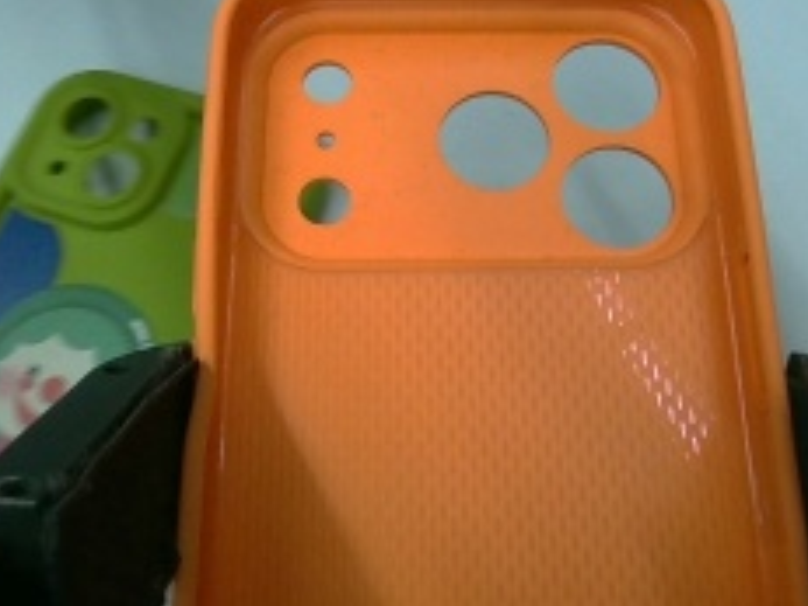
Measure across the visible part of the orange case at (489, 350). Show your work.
Physical size ≈ 6.7 cm
Edges: (196, 349), (776, 352)
Apparent size = √((776 − 196)² + (352 − 349)²) = 580 px
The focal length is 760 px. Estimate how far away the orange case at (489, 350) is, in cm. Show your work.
Depth = focal length × physical size / apparent size = 760 × 6.7 / 580 = 8.8 cm
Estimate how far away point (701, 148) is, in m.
0.10
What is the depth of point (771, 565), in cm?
8.5
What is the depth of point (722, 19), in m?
0.10
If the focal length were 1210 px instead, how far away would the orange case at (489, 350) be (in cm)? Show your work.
Depth = focal length × physical size / apparent size = 1210 × 6.7 / 580 = 14.0 cm
